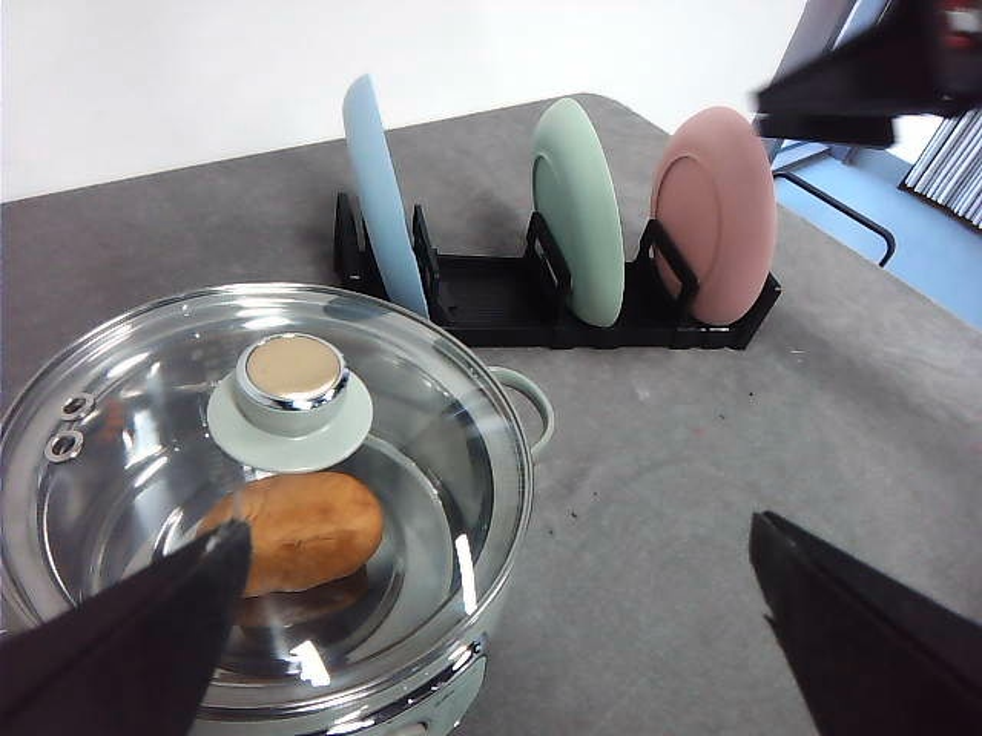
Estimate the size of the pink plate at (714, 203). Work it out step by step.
Actual size ≈ 17.4 cm
Edge pixels: (684, 125), (756, 299)
Size in pixels = √((756 − 684)² + (299 − 125)²) = 188 px
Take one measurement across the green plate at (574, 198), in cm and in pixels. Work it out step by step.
Actual size ≈ 19.5 cm
Edge pixels: (554, 104), (601, 325)
Size in pixels = √((601 − 554)² + (325 − 104)²) = 226 px
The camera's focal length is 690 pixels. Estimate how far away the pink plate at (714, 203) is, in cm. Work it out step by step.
Distance = focal length × actual size / size in pixels = 690 × 17.4 / 188 = 63.9 cm
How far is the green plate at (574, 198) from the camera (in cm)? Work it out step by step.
Distance = focal length × actual size / size in pixels = 690 × 19.5 / 226 = 59.5 cm
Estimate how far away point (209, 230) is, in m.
0.666
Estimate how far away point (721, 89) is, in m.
1.469
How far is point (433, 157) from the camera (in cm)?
87.7
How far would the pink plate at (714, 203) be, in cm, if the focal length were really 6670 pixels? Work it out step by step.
Distance = focal length × actual size / size in pixels = 6670 × 17.4 / 188 = 617.3 cm
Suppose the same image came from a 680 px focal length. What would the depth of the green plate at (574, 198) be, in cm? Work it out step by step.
Distance = focal length × actual size / size in pixels = 680 × 19.5 / 226 = 58.7 cm
